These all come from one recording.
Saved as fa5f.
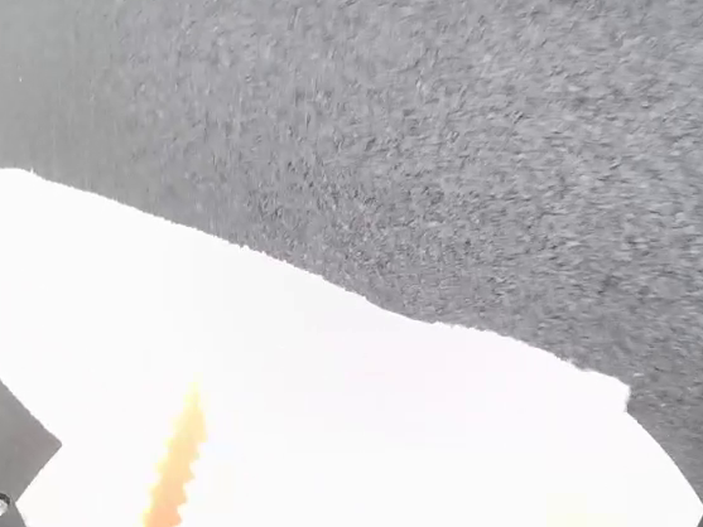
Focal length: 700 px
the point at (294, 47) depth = 27.9 cm
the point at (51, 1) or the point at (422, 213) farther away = the point at (51, 1)
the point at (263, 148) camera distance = 27.6 cm
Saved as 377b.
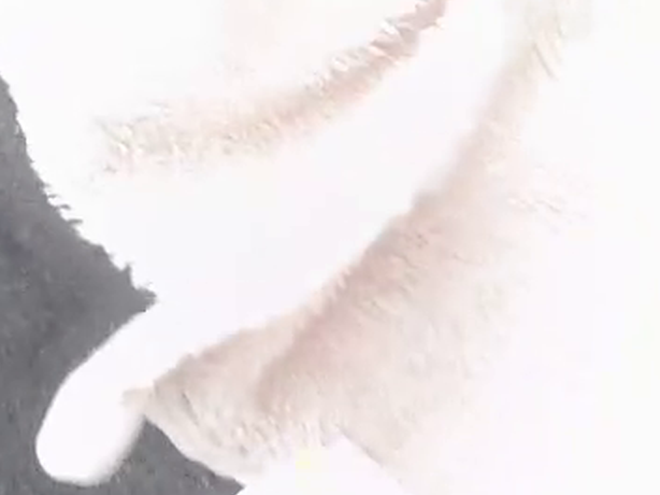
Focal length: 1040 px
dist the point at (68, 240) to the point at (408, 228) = 12.0 cm
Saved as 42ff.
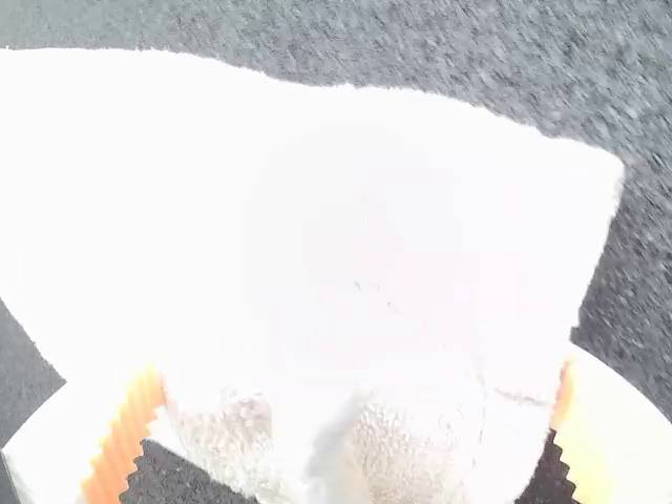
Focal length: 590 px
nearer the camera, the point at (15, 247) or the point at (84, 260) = the point at (84, 260)
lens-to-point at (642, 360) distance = 10.0 cm
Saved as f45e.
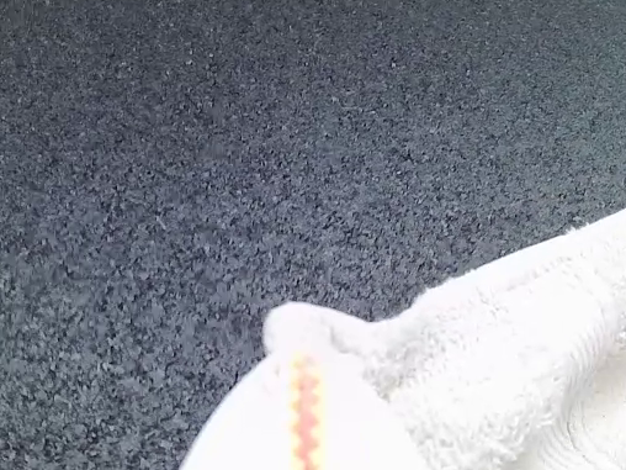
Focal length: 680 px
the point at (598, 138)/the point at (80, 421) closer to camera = the point at (80, 421)
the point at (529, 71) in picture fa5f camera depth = 22.5 cm
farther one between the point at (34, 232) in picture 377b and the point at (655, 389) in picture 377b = the point at (34, 232) in picture 377b
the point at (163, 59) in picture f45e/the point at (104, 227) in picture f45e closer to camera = the point at (104, 227) in picture f45e
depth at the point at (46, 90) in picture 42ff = 23.2 cm
